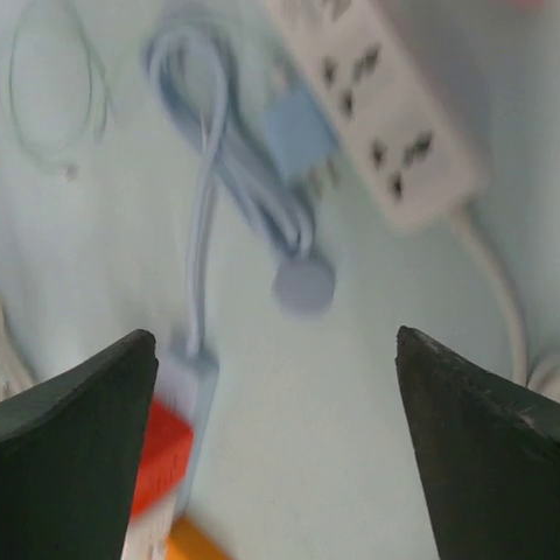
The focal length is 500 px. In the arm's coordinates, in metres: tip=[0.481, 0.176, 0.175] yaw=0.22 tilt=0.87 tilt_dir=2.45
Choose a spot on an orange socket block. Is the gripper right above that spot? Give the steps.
Orange socket block: at (168, 442)
Spot straight below the gripper: (444, 259)
Gap right in the picture ≈ -0.172 m
Gap up in the picture ≈ -0.146 m
Picture right, in the arm's axes = (cos(yaw), sin(yaw)) = (cos(0.22), sin(0.22)) = (0.976, 0.218)
Picture up, in the arm's axes = (-sin(yaw), cos(yaw)) = (-0.218, 0.976)
Move = gap right · picture right + gap up · picture up = -0.172 · (0.976, 0.218) + (-0.146) · (-0.218, 0.976) = (-0.136, -0.180) m
Goal = tip + move = (0.481, 0.176) + (-0.136, -0.180) = (0.345, -0.004) m
Length of the move = √((-0.136)² + (-0.180)²) = 0.226 m
Lined up (within 0.02 m)? 0.226 ≥ 0.02, so no
